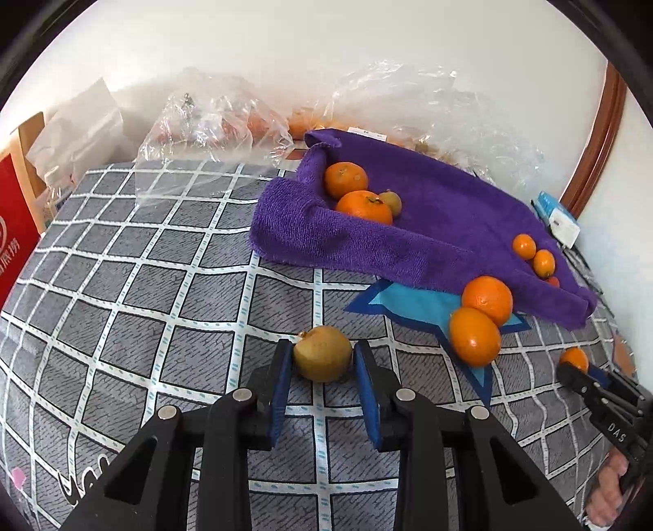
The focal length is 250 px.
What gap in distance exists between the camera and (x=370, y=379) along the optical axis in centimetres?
8.2

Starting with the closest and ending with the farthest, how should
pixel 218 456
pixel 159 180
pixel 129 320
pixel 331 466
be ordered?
pixel 218 456 < pixel 331 466 < pixel 129 320 < pixel 159 180

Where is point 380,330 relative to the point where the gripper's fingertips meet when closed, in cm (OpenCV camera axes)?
(3.4, -0.8, 1.0)

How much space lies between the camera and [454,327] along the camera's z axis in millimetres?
139

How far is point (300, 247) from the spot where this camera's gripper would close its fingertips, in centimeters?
6.3

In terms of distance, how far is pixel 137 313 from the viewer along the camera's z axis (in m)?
0.116

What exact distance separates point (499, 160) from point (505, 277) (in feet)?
1.131

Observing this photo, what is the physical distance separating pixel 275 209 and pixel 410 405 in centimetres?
12.4

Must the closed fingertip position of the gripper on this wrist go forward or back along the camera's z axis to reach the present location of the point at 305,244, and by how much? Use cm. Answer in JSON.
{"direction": "forward", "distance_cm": 2.1}

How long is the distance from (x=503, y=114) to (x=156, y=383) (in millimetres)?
635

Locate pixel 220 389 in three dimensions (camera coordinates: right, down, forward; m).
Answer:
(-0.047, 0.049, 0.102)

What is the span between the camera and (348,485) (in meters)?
0.083

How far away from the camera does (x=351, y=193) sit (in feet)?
0.544

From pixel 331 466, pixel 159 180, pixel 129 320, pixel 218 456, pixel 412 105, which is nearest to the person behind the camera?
pixel 218 456

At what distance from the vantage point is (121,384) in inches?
3.49

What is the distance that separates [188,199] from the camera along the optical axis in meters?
0.189

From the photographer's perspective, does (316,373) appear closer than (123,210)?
Yes

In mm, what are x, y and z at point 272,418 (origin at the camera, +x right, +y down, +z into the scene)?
(-15, 40, 66)

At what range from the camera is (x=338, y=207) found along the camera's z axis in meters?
0.167

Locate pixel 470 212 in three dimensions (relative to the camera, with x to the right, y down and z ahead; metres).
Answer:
(0.188, -0.091, 0.270)

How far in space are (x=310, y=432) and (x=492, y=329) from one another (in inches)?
4.69

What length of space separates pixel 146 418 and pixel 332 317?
0.116 m

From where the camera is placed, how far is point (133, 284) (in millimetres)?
127

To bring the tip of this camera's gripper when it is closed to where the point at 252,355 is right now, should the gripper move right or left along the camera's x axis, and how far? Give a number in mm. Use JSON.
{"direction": "left", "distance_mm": 34}

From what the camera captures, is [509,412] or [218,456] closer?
[218,456]

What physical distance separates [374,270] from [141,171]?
245mm

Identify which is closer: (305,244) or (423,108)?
(305,244)
